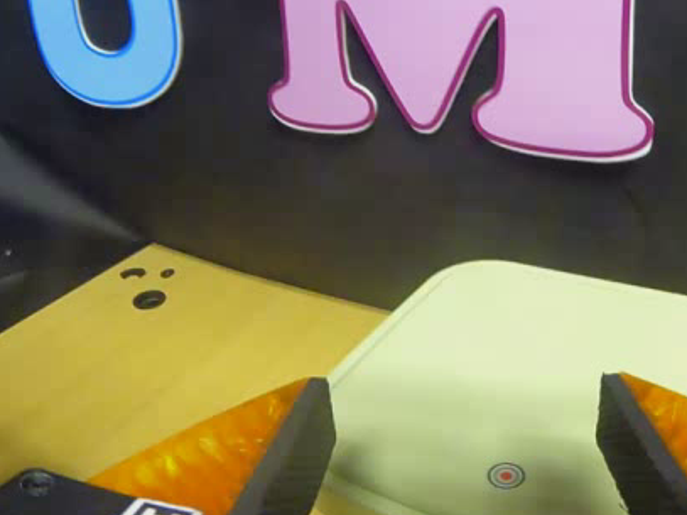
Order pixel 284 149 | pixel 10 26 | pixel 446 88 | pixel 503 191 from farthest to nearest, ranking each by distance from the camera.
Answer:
pixel 10 26 → pixel 284 149 → pixel 503 191 → pixel 446 88

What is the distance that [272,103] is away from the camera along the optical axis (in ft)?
1.666

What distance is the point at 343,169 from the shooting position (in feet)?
1.747

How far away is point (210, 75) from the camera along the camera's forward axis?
0.521 metres

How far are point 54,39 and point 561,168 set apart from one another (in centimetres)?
62.5

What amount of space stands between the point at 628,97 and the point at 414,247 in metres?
0.293

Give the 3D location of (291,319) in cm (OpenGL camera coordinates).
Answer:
(-7.3, -9.8, -73.7)

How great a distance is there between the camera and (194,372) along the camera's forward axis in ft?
2.132

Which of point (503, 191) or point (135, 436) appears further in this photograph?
point (135, 436)

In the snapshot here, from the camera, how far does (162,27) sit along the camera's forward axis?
49.6 cm

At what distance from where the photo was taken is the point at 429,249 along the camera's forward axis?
56.3 cm

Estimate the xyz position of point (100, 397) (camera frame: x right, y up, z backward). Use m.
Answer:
(-0.307, -0.206, -0.606)

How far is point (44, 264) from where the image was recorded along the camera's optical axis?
0.928m

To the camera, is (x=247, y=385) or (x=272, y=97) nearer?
(x=272, y=97)

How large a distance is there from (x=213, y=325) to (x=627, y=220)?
0.548 m

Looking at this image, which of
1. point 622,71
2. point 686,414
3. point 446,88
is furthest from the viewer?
point 446,88

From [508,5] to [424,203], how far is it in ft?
0.763

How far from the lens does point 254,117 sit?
1.763 feet

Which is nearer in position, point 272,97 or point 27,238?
point 272,97

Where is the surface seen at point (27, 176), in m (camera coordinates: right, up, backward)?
(-0.571, 0.128, -0.837)

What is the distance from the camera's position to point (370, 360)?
0.889 ft

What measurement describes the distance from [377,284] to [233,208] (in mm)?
210

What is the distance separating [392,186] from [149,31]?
12.62 inches
